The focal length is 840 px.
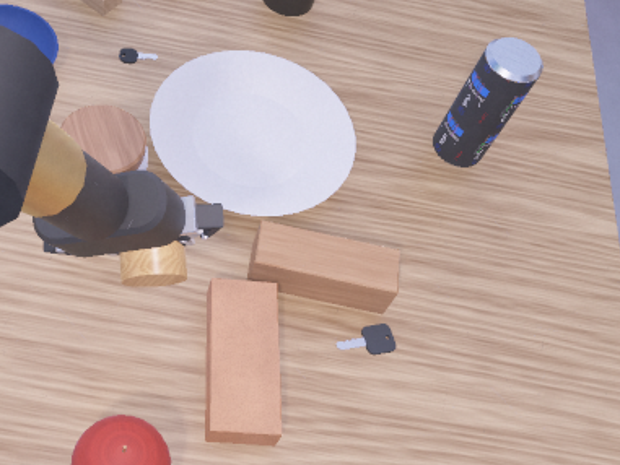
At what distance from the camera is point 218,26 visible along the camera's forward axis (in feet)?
2.989

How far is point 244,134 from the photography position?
836 millimetres

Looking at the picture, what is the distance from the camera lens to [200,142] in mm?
818

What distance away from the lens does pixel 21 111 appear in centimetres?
33.5

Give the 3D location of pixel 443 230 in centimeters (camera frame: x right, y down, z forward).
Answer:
(12.6, -0.2, 83.8)

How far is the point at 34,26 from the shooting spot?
82.8 centimetres

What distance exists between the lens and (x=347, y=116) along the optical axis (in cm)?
86.0

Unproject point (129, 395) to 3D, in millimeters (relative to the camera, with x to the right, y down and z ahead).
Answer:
(-146, 132, 667)

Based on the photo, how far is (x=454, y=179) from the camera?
2.872ft

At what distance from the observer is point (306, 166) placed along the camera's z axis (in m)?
0.831

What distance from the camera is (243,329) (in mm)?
694
